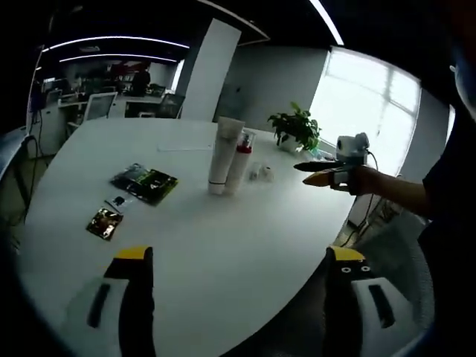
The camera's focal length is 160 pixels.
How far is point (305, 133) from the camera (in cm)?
99.9
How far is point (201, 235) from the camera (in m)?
0.265
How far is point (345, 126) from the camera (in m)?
1.961
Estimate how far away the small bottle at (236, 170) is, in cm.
40.4
